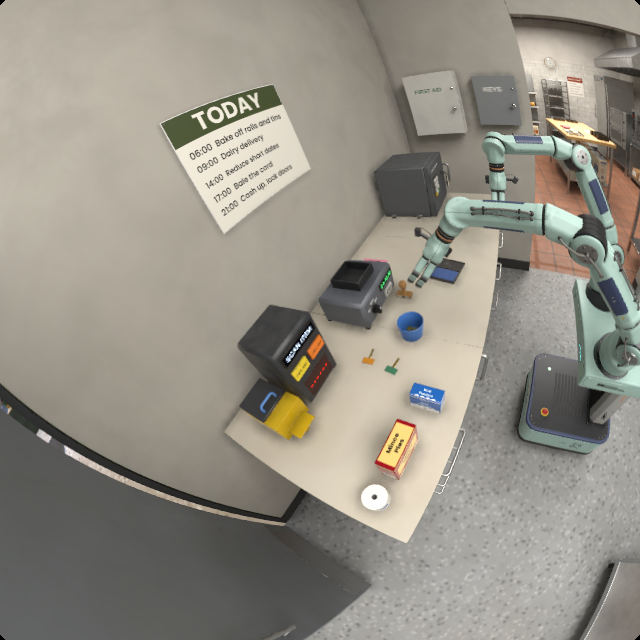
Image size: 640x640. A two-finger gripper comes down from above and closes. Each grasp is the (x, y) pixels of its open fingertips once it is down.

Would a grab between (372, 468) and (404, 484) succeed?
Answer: No

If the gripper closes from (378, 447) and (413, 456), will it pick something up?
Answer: Yes

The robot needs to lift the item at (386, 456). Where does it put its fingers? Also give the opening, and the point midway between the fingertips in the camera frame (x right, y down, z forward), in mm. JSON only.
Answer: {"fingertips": [[383, 440], [414, 451]], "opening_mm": 80, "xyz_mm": [183, 294, 566]}

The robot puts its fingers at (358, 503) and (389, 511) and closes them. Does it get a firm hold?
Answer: Yes

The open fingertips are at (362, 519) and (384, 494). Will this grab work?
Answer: No

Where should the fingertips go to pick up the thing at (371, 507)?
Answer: [[361, 491], [395, 497]]

